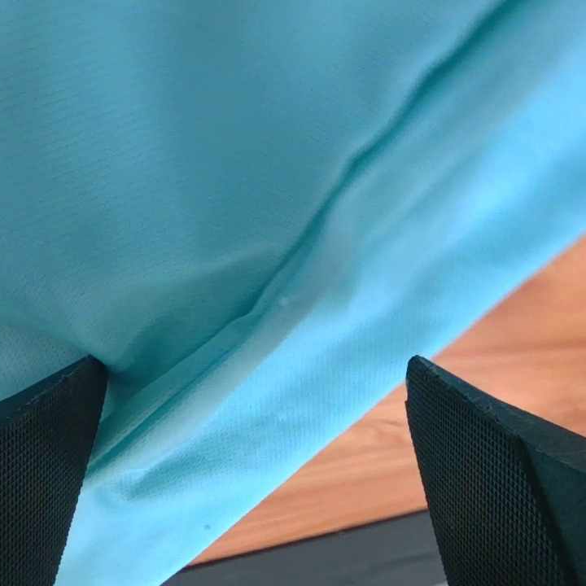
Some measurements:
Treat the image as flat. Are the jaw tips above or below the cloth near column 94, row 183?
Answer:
In the image, the jaw tips are below the cloth near column 94, row 183.
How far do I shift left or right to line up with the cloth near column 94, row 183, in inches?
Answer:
With respect to the gripper tips, the lateral displacement of the cloth near column 94, row 183 is 1.4in left.
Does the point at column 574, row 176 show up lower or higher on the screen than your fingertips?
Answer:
The point at column 574, row 176 is higher in the photo.
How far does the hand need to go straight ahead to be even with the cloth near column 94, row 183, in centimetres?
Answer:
Along the tool axis, the cloth near column 94, row 183 sits beyond the tool tip by 1.3cm.
